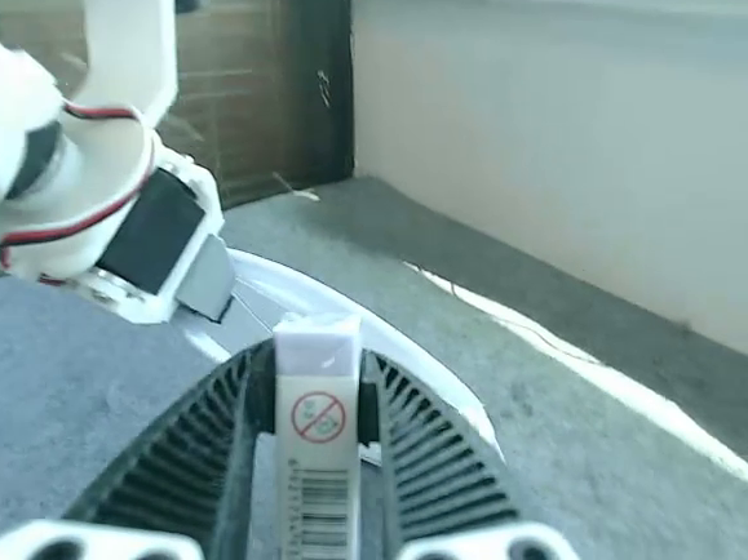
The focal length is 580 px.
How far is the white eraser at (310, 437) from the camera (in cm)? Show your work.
Physical size ~ 1.7 cm
Edges: (275, 437), (358, 437)
Size in pixels = 358 - 275 = 83 px
Depth = focal length * physical size / size in pixels = 580 * 1.7 / 83 = 11.9 cm
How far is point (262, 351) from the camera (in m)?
0.122
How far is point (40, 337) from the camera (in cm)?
47.5
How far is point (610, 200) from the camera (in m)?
0.493
